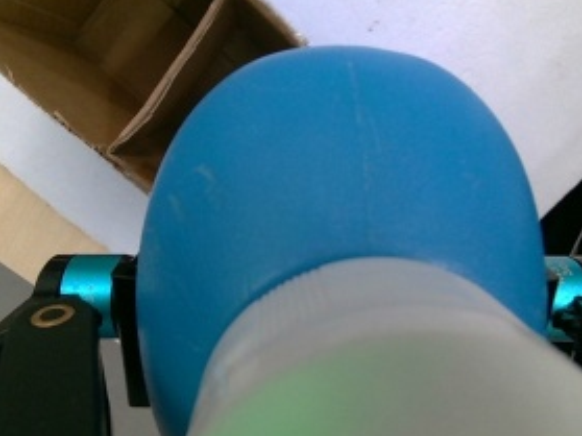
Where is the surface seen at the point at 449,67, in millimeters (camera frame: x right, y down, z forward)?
(124, -118, 361)

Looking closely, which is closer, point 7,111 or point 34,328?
point 34,328

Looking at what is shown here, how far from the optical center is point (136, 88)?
13.58 inches

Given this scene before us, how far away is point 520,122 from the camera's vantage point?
0.376 metres

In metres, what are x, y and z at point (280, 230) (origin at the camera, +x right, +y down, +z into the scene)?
(-0.002, 0.002, 0.082)

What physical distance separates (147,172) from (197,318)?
0.146 metres

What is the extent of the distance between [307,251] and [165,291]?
0.097ft

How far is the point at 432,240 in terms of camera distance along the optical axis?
83mm

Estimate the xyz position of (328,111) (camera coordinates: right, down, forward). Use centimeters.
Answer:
(0.7, -2.1, 8.8)

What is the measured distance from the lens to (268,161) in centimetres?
8.6

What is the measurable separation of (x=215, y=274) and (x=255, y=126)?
0.097 feet

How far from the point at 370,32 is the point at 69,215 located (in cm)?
28.7

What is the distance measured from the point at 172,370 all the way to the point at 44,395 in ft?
0.077

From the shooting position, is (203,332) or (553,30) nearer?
(203,332)

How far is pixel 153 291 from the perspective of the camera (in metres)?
0.089

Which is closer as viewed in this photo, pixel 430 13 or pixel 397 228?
pixel 397 228

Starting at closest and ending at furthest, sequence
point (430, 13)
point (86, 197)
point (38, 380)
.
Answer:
point (38, 380) < point (430, 13) < point (86, 197)

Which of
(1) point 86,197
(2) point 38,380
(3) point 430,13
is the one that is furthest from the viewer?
(1) point 86,197

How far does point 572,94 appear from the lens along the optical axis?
1.221ft

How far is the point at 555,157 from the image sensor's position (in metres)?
0.385

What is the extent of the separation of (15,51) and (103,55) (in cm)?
11.8

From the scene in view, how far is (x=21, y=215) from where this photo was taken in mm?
380

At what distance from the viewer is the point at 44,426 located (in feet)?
0.205
